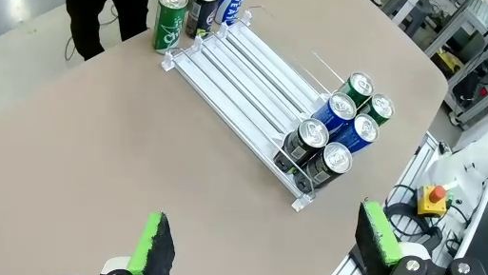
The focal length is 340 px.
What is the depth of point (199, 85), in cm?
65.3
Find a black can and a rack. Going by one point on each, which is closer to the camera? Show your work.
Black can: at (311, 134), depth ≈ 53.1 cm
Rack: at (254, 90), depth ≈ 69.2 cm
Depths: 53.1 < 69.2
Answer: black can
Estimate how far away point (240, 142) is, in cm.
63.4
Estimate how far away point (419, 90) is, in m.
0.881
